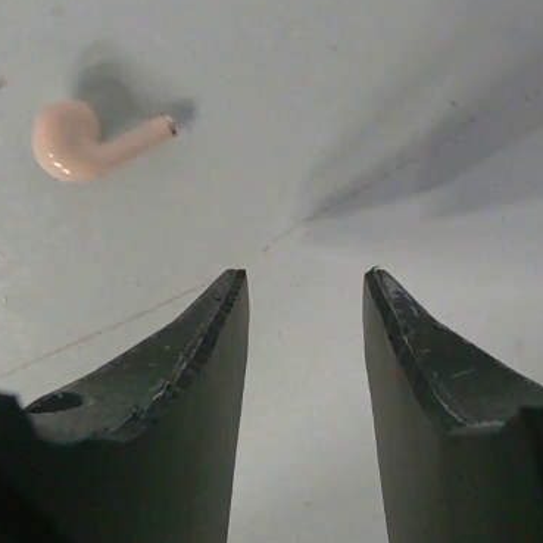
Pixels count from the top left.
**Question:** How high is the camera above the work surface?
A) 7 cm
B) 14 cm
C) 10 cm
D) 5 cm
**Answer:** B) 14 cm

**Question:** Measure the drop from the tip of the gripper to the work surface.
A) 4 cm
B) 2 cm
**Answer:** B) 2 cm

